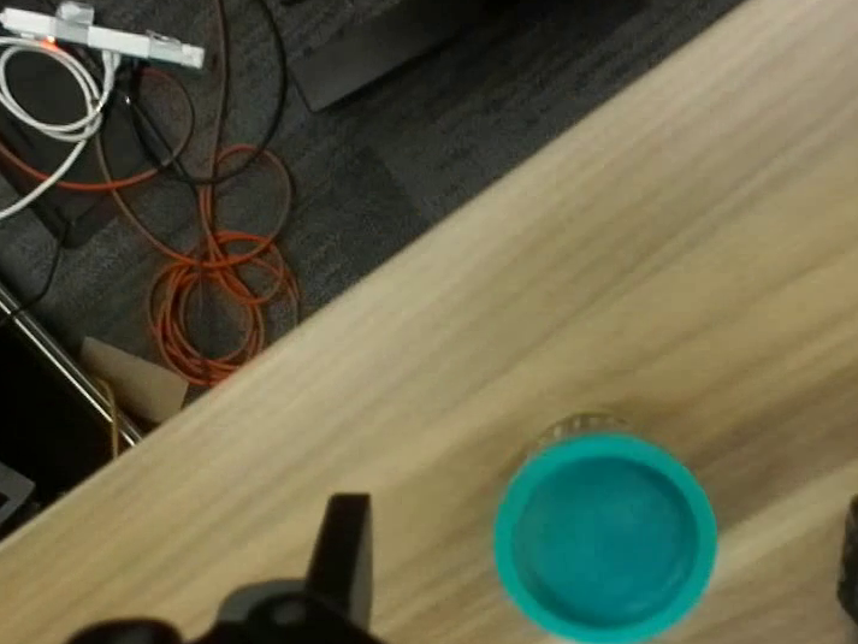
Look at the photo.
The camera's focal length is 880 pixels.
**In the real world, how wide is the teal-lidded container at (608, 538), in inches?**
That'd be about 2.0 in.

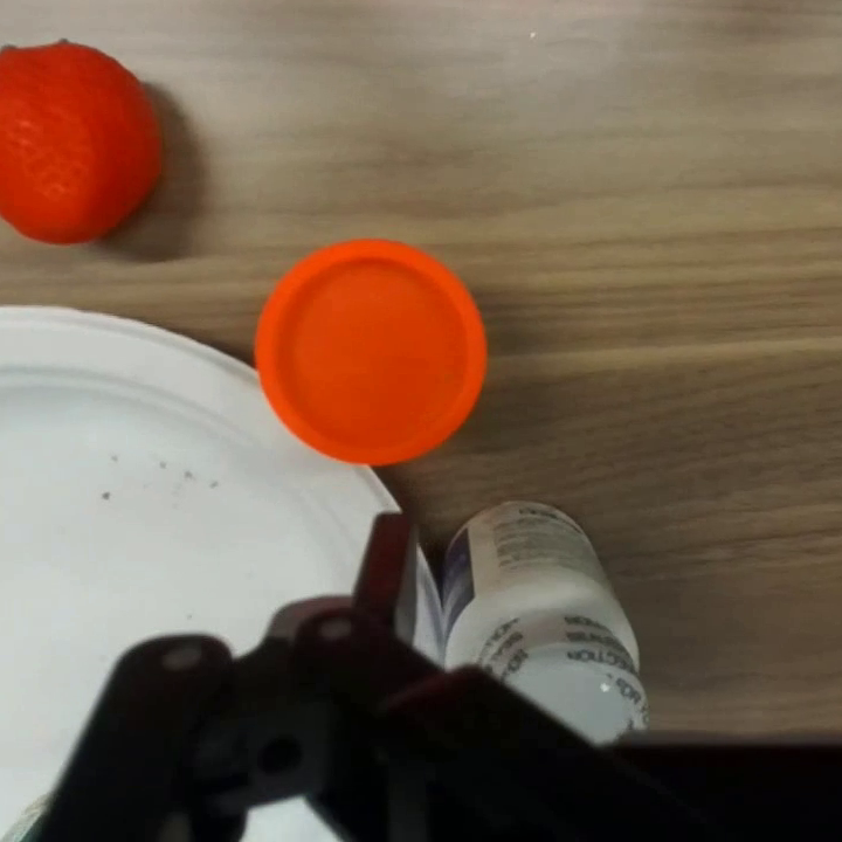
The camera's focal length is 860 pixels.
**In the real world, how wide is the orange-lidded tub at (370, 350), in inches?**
That'd be about 2.0 in.

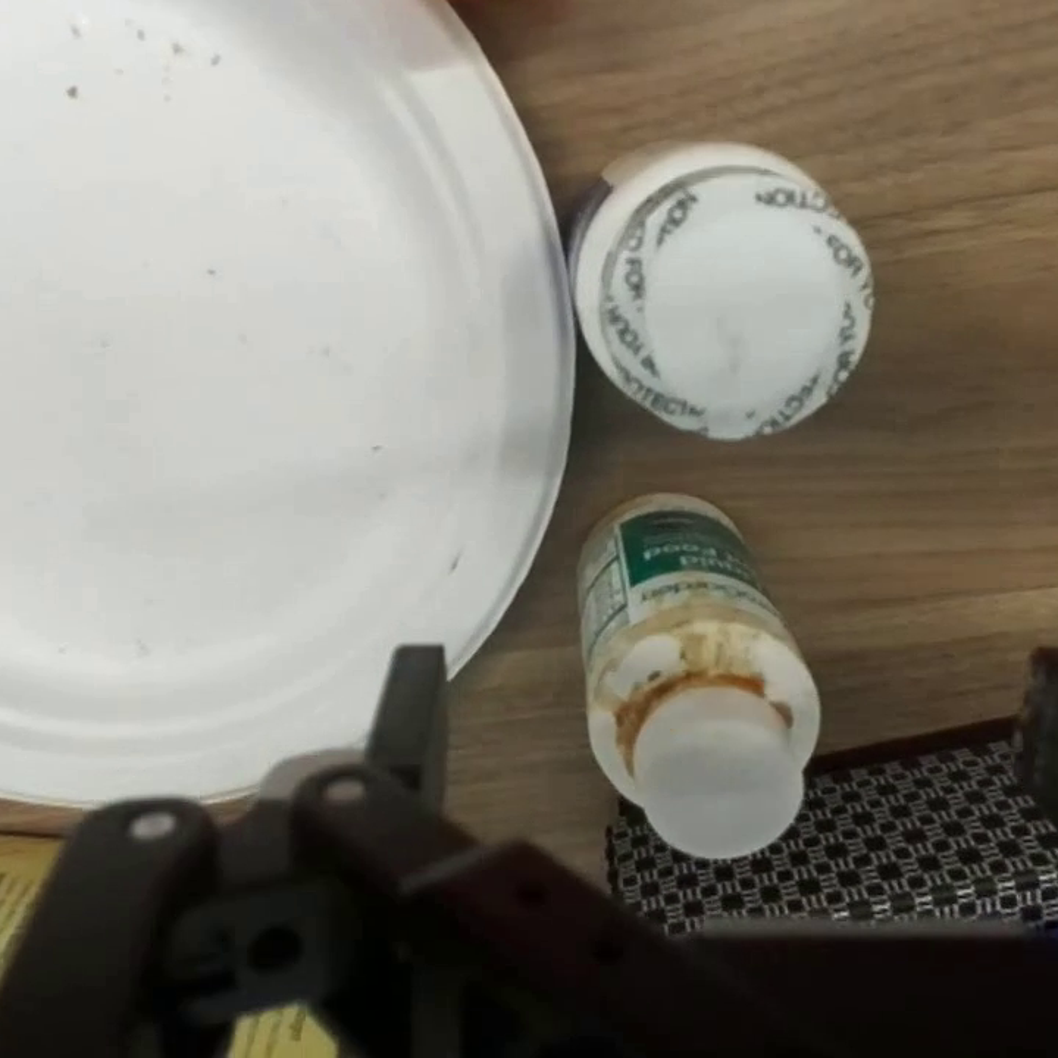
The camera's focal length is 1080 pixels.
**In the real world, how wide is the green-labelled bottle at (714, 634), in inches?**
That'd be about 1.6 in.

